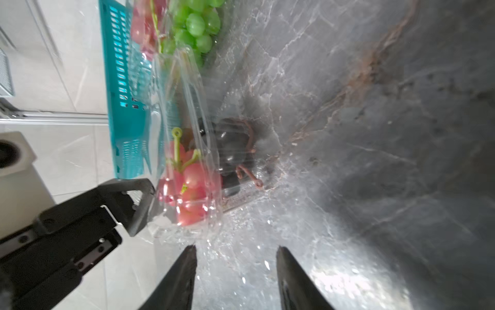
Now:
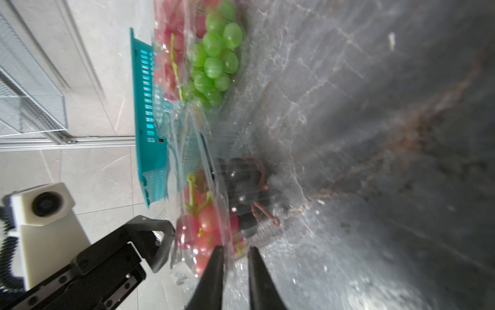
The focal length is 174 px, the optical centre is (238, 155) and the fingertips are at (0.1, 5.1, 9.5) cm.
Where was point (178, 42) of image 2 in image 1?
out of view
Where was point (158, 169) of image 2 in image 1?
[133, 137]
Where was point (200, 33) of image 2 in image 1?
out of view
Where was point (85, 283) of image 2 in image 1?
[51, 243]
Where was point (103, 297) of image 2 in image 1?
[74, 258]
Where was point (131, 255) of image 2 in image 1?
[104, 219]
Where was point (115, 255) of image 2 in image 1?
[86, 217]
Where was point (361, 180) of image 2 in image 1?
[328, 116]
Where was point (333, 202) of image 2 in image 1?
[304, 142]
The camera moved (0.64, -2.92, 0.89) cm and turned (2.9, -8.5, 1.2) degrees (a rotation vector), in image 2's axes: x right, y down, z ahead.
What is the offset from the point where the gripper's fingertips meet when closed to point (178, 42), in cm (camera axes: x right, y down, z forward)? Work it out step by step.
In image 1: out of view, so can't triangulate
Depth ≈ 16.7 cm
Right of the camera ≈ -5.8 cm
Down from the camera ≈ -10.1 cm
Offset = (right, down, depth) − fingertips = (-5.8, -10.1, 16.7) − (0.1, 5.1, 9.5) = (-5.9, -15.2, 7.2) cm
Would the fingertips close on that exact spot? no
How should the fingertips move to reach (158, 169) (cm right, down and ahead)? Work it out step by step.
In image 1: (133, 137)
Lens distortion: small, but non-square pixels can throw off triangulation
Depth ≈ 25.5 cm
Right of the camera ≈ -11.7 cm
Down from the camera ≈ 1.9 cm
Offset = (right, down, depth) − fingertips = (-11.7, 1.9, 25.5) − (0.1, 5.1, 9.5) = (-11.8, -3.2, 16.0) cm
Would the fingertips close on that exact spot? no
